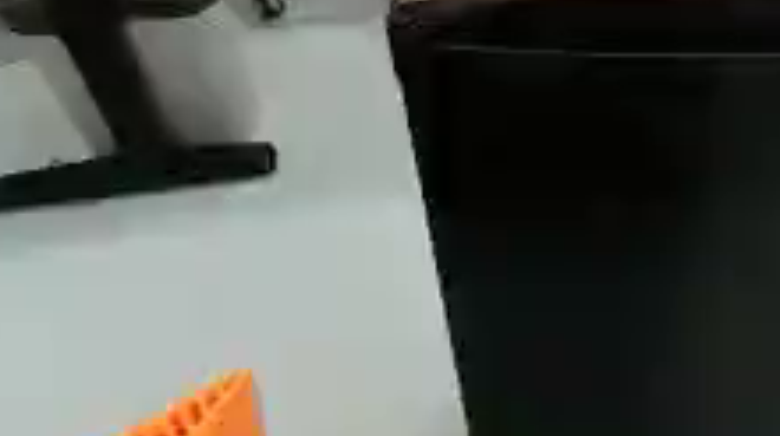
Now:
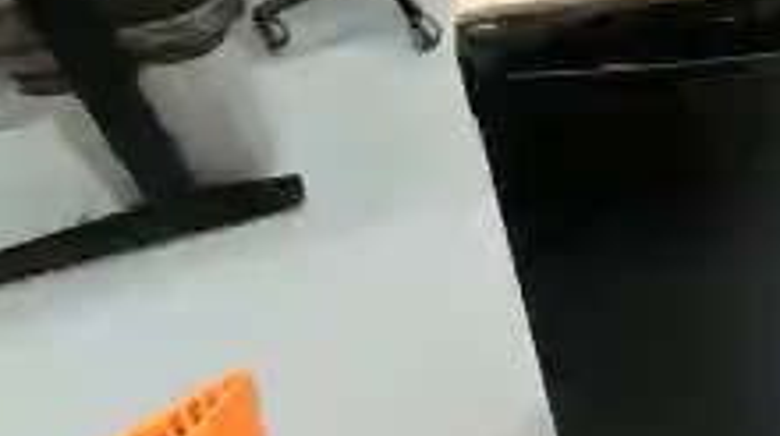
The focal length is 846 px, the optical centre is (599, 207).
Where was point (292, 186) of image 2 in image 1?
[265, 153]
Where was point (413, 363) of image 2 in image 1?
[360, 338]
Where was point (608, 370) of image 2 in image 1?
[518, 345]
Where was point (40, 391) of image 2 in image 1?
out of view
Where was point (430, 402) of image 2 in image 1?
[372, 378]
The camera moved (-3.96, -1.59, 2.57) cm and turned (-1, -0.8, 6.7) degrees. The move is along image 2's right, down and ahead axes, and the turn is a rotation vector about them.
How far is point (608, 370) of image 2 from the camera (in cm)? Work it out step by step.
In image 1: (518, 345)
Lens distortion: small
Corrected for the turn = (518, 345) rotated by (1, 0.8, -6.7) degrees = (546, 338)
Shift in x = 546 − 608 = -62 px
Pixels from centre = 546 − 599 = -53 px
Depth = (focal length × move right − pixels from centre × move ahead) ÷ shift = (846 × (-3.96) − (-53) × 2.57) ÷ (-62) = (-3350.16 − (-136.21)) ÷ (-62) = -3213.95 ÷ (-62) = 51.8 cm
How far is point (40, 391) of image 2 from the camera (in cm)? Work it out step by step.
In image 1: out of view, so can't triangulate
Estimated depth ≈ 124.8 cm
